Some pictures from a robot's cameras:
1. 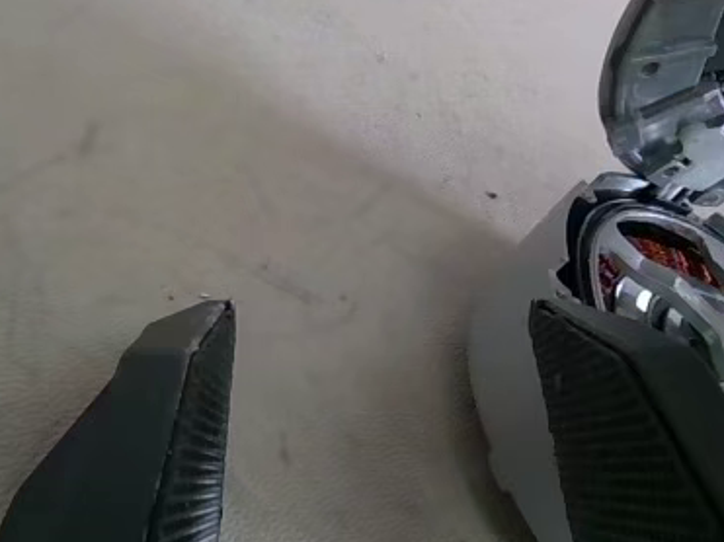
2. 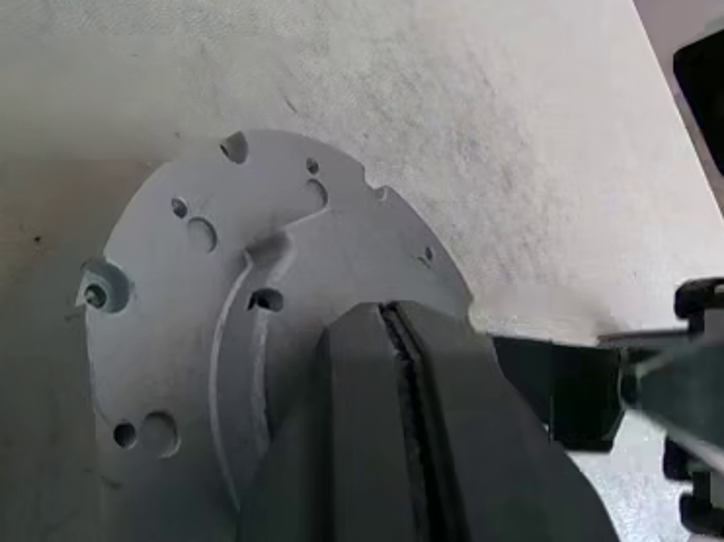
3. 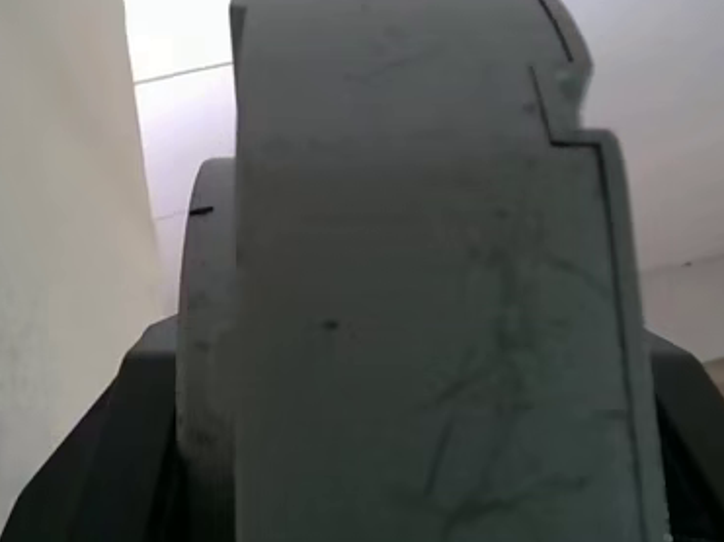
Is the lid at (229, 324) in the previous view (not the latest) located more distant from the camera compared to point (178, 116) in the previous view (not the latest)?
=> no
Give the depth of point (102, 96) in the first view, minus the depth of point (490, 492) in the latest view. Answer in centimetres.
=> 7.7 centimeters
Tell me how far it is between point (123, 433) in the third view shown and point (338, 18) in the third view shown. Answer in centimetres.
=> 4.4 centimeters
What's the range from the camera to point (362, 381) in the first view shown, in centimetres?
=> 12.6 centimeters
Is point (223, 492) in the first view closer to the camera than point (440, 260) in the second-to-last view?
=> yes
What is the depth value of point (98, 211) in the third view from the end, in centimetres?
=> 12.0 centimeters
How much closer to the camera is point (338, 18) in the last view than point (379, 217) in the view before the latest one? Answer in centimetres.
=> 6.0 centimeters
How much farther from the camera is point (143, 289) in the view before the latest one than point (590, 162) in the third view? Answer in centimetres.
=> 2.4 centimeters
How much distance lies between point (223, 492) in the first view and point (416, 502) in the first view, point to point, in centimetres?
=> 3.2 centimeters
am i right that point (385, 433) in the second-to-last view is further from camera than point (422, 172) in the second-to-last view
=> no
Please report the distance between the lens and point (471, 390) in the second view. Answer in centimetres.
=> 7.5 centimeters
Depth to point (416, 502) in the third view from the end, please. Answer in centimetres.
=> 11.6 centimeters
